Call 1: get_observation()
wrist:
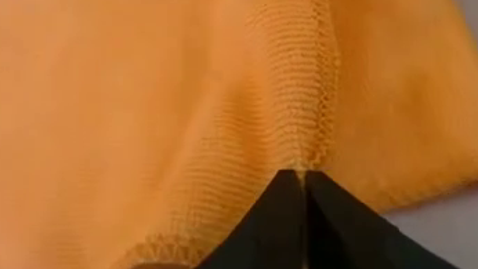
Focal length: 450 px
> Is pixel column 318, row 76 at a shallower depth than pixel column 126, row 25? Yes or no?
Yes.
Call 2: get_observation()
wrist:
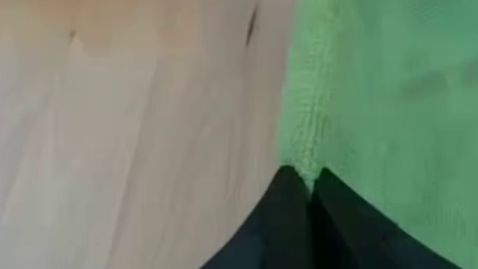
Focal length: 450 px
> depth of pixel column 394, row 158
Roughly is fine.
Roughly 169 millimeters.
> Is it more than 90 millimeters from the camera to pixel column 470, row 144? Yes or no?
Yes.
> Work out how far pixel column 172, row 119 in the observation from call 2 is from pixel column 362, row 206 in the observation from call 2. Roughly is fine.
Roughly 127 millimeters.
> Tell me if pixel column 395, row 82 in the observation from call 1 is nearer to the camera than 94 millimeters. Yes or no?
No.
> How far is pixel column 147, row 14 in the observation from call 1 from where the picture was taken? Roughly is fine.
Roughly 172 millimeters.
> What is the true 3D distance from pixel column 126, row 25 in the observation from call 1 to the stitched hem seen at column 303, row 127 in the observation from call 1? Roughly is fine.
Roughly 88 millimeters.
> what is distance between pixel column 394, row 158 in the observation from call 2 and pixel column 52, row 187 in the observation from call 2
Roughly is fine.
Roughly 136 millimeters.
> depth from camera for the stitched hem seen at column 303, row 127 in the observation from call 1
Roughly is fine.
Roughly 123 millimeters.
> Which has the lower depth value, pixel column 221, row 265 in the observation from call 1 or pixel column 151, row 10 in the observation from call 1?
Pixel column 221, row 265 in the observation from call 1.
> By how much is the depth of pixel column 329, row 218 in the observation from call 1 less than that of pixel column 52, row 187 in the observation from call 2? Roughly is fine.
107 millimeters.
